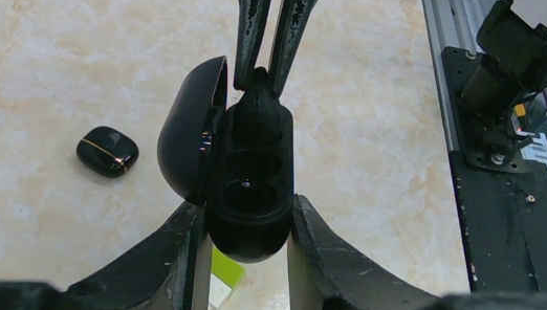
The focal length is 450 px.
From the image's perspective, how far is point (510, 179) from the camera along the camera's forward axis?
510mm

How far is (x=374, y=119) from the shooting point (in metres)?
0.530

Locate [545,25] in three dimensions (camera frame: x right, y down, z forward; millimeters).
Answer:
(253, -121, 433)

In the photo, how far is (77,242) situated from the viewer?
1.229 ft

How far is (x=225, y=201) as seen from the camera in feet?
0.392

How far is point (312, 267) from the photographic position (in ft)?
0.288

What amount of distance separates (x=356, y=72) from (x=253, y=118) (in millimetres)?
456

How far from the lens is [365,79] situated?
22.36 inches

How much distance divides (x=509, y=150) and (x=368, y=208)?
0.620 feet

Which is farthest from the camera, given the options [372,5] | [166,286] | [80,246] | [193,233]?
[372,5]

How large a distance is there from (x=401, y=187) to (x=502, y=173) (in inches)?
4.87

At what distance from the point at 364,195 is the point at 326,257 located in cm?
38.1

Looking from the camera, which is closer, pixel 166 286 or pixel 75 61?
pixel 166 286

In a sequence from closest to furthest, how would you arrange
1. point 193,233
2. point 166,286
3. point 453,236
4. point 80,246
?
point 166,286 < point 193,233 < point 80,246 < point 453,236

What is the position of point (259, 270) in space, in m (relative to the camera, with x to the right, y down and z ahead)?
(-0.013, 0.100, 0.395)

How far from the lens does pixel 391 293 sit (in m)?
0.072

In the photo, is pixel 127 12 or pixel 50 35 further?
pixel 127 12

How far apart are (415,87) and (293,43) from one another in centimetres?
48.0

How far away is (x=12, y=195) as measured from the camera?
386mm

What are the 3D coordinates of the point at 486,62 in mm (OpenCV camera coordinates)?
(239, -105, 520)

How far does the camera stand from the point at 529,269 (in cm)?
44.9

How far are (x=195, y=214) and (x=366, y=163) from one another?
15.32 inches

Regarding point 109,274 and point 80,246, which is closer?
point 109,274
